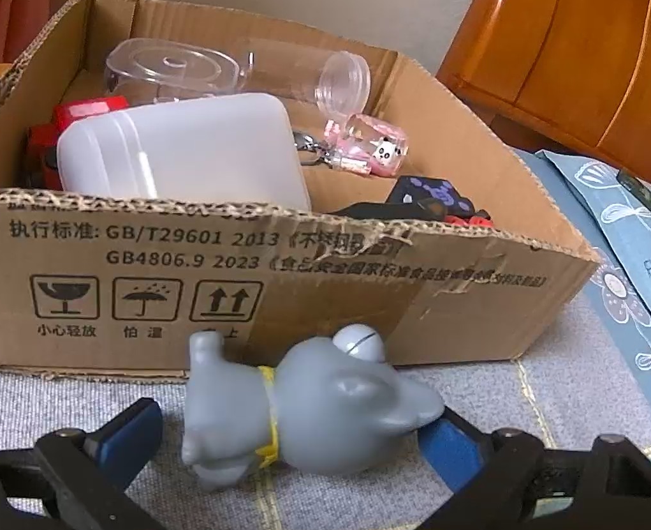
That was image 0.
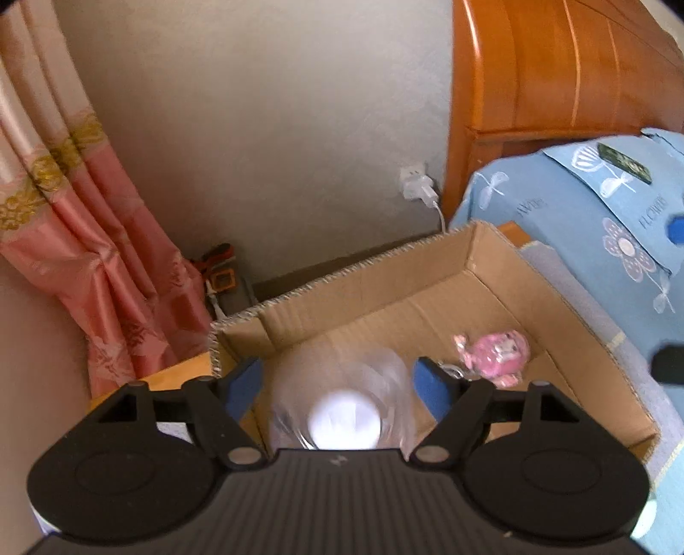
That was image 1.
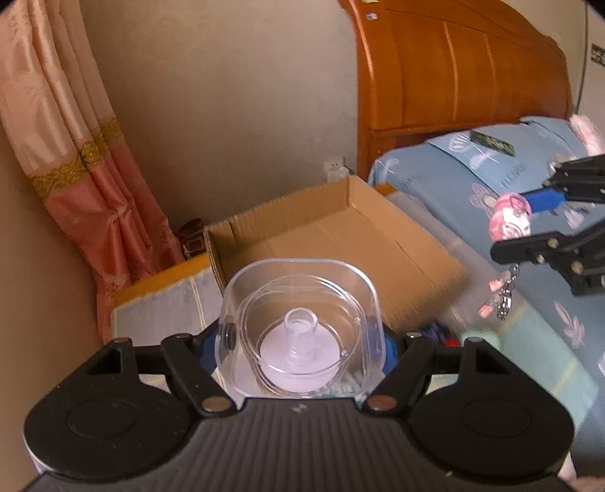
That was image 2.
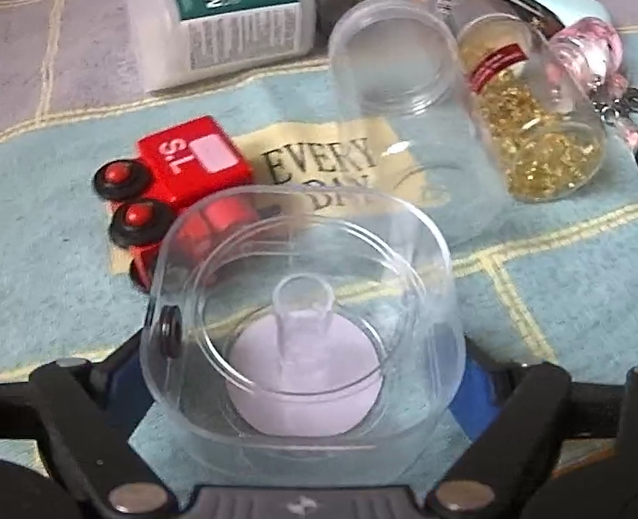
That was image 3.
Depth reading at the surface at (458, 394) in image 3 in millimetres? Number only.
123
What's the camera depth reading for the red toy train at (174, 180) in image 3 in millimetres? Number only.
171
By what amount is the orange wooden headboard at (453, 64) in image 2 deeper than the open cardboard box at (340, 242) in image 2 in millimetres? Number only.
283
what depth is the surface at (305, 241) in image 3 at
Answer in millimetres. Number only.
160
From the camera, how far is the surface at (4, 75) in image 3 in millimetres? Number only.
251
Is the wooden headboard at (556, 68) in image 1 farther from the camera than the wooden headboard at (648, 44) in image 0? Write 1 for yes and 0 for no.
0
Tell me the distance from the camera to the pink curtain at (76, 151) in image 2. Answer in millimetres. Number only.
382
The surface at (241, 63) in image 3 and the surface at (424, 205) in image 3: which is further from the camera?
surface at (241, 63) in image 3
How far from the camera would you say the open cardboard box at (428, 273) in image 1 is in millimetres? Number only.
287
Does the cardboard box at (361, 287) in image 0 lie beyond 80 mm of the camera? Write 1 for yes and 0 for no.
1
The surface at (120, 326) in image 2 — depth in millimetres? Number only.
355
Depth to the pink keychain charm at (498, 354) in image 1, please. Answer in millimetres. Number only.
216
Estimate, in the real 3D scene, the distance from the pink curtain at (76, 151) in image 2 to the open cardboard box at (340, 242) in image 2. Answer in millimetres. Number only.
517
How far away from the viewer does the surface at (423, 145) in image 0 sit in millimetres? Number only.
328
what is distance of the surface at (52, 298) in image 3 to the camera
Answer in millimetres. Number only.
173
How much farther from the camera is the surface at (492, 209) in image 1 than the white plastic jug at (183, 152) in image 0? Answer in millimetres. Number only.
468
